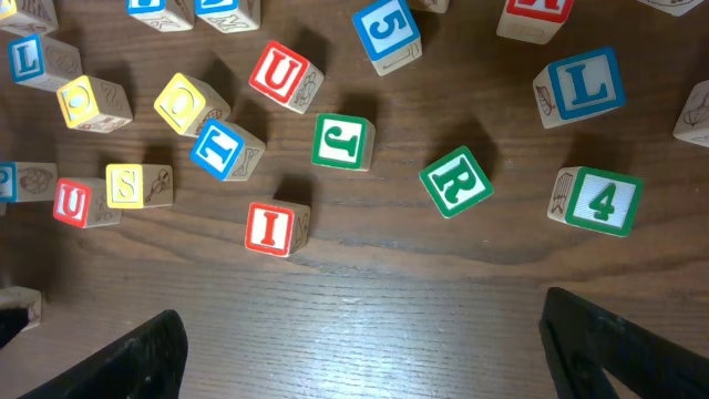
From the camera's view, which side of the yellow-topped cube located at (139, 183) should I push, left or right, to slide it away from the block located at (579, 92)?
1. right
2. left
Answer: 1
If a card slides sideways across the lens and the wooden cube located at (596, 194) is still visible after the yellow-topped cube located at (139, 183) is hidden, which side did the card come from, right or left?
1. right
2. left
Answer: 2
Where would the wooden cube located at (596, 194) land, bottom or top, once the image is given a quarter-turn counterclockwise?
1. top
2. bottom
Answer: 1
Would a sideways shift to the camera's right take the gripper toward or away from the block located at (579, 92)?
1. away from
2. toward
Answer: 2
